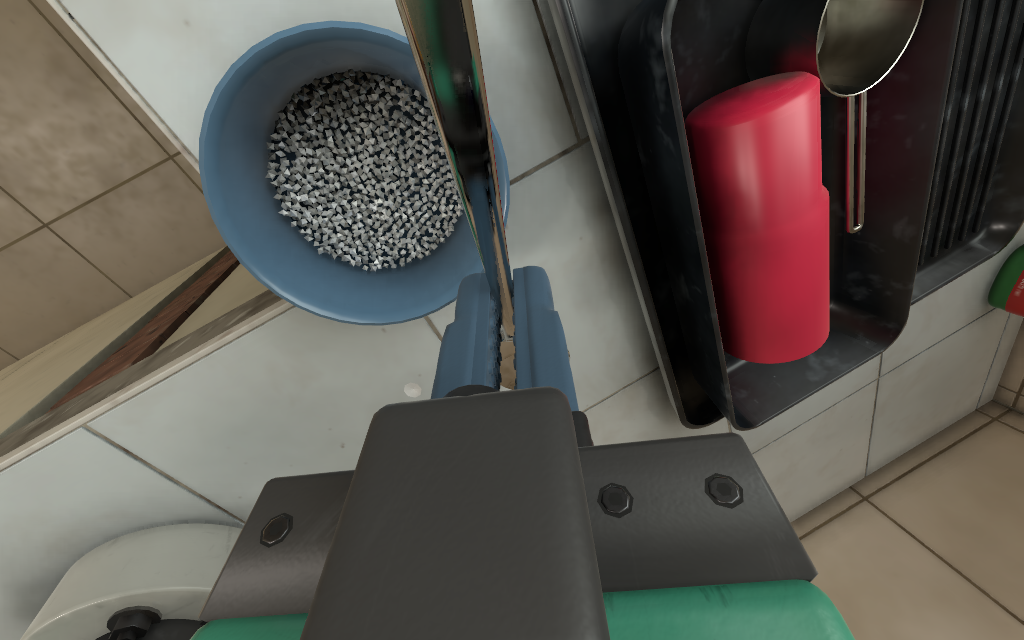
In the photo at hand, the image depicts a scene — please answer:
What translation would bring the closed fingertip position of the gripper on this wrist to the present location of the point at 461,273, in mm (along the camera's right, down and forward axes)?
(-23, -13, 60)

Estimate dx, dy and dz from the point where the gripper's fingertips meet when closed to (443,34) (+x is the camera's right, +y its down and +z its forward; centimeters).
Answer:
(-1.0, -3.9, -6.3)

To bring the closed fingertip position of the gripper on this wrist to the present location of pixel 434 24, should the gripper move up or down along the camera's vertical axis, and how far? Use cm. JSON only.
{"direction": "up", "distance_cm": 3.9}

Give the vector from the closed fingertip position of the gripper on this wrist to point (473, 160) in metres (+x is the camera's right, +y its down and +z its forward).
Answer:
(-0.006, -0.025, -0.046)

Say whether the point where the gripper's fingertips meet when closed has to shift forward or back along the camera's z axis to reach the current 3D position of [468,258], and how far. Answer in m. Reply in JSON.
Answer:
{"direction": "forward", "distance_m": 0.063}

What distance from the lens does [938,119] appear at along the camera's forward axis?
22.4 centimetres

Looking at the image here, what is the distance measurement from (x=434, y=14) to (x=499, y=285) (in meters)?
0.063

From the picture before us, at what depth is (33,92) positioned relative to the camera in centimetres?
76.0

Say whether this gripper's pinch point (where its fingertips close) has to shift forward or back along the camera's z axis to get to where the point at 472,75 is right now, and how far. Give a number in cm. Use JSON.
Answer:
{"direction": "back", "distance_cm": 5.8}

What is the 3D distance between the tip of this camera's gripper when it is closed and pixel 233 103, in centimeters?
11.3

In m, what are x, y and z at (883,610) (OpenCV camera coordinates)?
(0.446, 0.349, 0.466)

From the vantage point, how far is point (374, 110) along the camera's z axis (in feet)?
0.611

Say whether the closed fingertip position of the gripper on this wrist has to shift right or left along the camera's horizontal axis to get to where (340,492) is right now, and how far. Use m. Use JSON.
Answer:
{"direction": "left", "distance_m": 0.025}

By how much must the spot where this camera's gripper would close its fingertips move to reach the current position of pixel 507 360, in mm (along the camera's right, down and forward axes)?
(0, 28, 53)

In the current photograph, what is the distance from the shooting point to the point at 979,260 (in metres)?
0.364

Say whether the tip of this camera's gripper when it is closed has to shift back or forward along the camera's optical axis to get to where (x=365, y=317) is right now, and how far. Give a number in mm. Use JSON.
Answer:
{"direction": "forward", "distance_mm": 48}

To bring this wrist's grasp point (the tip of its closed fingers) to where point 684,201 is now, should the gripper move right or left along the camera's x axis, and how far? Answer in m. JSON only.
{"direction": "right", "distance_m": 0.094}

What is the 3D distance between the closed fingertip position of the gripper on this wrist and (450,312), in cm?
13.6
